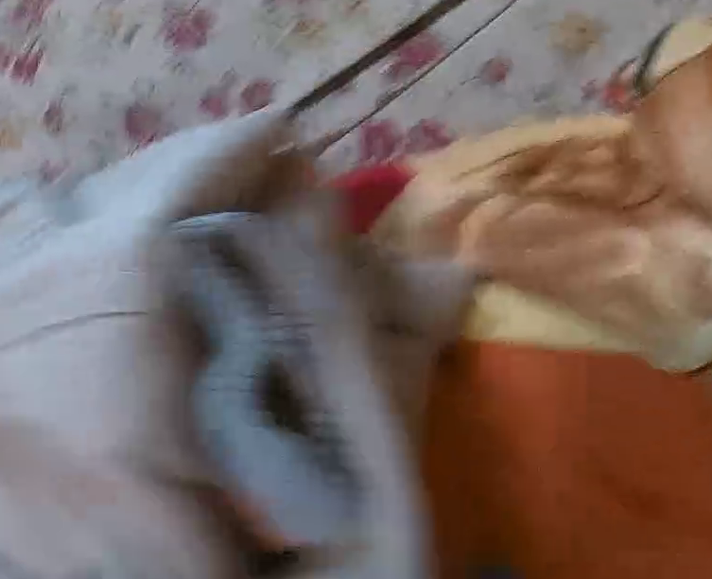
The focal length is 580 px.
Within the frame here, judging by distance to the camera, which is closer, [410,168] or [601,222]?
[601,222]

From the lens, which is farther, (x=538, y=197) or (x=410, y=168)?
(x=410, y=168)

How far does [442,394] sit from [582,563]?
2.84 inches

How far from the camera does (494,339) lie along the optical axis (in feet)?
0.63

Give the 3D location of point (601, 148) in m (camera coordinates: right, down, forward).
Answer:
(0.114, -0.070, 0.252)

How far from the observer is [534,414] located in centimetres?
16.6

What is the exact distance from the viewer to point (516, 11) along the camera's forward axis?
0.843 feet

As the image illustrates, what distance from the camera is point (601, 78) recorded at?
0.27 m

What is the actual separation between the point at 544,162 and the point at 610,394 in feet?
0.44

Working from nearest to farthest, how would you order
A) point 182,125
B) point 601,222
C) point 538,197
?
point 601,222
point 538,197
point 182,125

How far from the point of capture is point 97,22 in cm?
29.4

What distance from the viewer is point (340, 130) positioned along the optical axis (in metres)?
0.29

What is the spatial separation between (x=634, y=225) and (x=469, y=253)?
0.07 m

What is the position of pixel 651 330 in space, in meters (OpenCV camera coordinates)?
(0.096, 0.009, 0.172)

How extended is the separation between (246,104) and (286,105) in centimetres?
2.1

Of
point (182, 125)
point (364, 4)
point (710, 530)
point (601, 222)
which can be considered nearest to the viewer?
point (710, 530)

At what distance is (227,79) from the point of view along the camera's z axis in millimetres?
289

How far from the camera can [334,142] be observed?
0.977 ft

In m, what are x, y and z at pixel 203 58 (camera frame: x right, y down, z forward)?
(-0.076, -0.126, 0.287)

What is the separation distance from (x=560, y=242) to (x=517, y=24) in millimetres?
122

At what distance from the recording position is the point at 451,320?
0.20 meters

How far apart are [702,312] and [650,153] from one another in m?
0.08

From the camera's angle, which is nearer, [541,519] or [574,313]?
[541,519]
